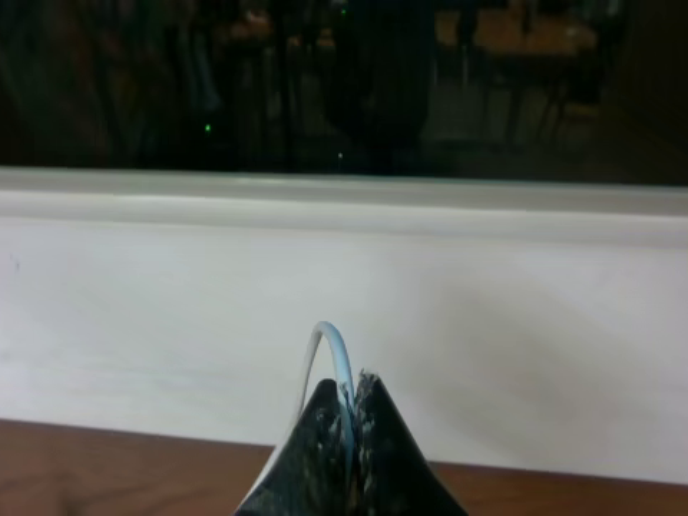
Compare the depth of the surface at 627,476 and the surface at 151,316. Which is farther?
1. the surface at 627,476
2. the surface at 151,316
1
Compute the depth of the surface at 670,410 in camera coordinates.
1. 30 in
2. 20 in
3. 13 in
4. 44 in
2
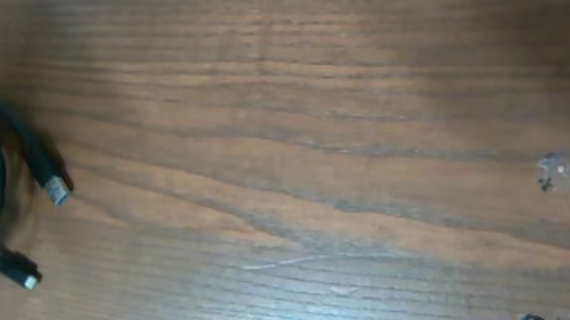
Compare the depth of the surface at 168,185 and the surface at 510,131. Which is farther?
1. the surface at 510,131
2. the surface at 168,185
2
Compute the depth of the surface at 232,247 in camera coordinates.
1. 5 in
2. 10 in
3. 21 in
2
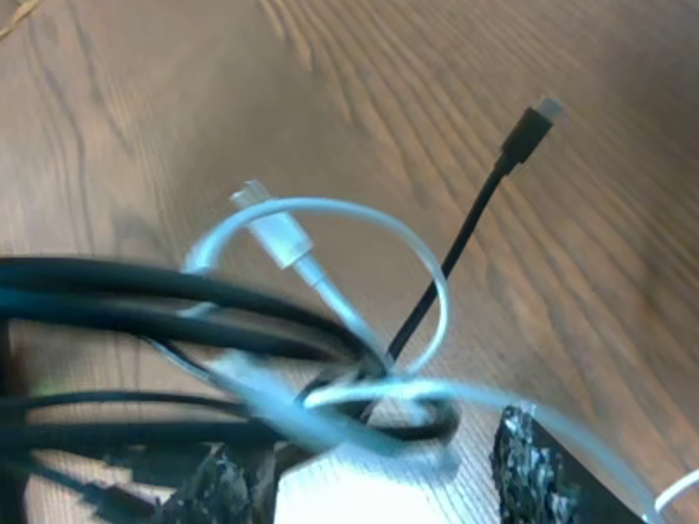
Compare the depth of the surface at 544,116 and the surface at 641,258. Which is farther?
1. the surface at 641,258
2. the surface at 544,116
2
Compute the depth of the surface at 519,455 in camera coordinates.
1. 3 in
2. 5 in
1
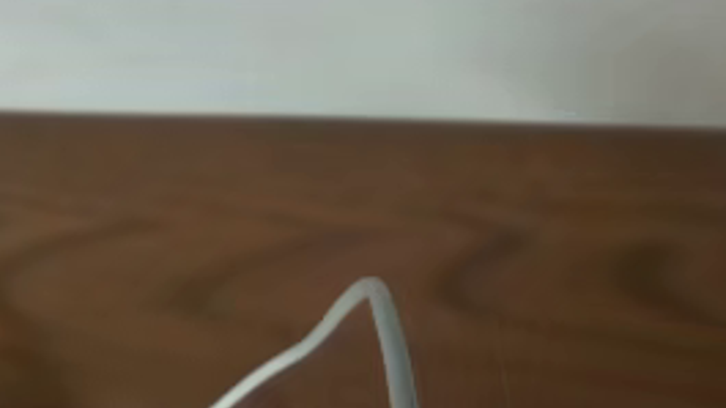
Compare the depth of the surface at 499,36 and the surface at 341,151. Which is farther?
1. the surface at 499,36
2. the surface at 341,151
2
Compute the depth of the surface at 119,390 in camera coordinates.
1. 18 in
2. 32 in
1
